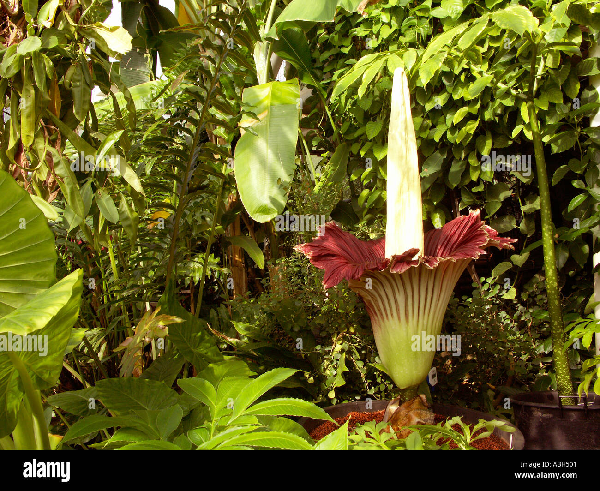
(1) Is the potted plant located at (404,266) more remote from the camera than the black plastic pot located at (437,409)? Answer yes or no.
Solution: No
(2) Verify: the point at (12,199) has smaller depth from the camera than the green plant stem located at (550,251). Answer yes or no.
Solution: Yes
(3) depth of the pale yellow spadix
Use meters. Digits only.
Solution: 2.06
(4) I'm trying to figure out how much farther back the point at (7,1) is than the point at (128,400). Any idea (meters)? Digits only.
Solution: 0.63
